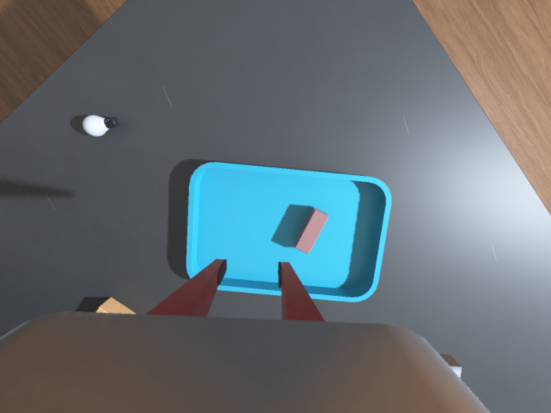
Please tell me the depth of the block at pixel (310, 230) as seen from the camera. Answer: about 325 mm
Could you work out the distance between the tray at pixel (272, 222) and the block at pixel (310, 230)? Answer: about 52 mm
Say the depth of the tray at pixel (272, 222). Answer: about 350 mm
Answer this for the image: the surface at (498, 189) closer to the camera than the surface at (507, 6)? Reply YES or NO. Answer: YES
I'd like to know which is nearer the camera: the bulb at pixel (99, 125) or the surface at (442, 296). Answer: the bulb at pixel (99, 125)
